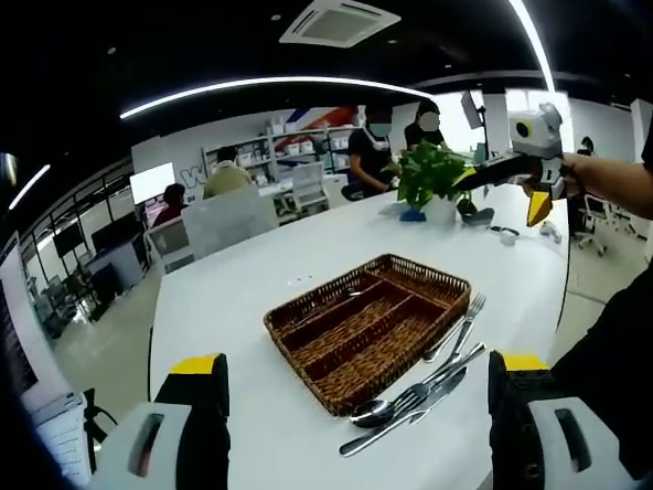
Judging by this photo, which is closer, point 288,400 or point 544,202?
point 544,202

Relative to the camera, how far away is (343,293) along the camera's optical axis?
1.738 ft

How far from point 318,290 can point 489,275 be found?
1.389ft

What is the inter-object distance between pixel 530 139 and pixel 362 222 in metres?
0.842

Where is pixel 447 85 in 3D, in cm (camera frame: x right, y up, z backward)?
(271.1, 385.5, -401.6)

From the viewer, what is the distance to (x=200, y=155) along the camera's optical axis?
4.502 m

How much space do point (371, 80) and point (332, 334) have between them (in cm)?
544.3

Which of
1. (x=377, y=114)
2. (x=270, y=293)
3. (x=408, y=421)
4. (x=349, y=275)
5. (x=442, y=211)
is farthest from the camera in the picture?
(x=377, y=114)

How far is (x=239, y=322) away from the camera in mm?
505

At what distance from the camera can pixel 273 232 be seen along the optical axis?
1156mm

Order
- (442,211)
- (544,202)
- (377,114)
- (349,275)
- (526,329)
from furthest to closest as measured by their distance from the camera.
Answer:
(377,114) → (442,211) → (349,275) → (526,329) → (544,202)

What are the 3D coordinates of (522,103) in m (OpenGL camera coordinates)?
(3.975, 3.130, -2.885)

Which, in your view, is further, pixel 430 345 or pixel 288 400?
pixel 430 345

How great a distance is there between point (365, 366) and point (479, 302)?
0.278 m

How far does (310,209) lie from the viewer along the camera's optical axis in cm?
304.9

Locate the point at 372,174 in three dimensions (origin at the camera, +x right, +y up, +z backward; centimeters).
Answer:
(34.8, 54.8, -173.6)

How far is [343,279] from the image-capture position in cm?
53.0

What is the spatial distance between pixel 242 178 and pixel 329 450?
7.747 feet

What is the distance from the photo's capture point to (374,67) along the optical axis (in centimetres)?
366.9

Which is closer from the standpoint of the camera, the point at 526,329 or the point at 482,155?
the point at 526,329

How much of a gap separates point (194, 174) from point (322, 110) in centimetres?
345.2

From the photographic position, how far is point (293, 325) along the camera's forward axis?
0.464 m

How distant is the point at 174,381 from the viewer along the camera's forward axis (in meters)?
0.073
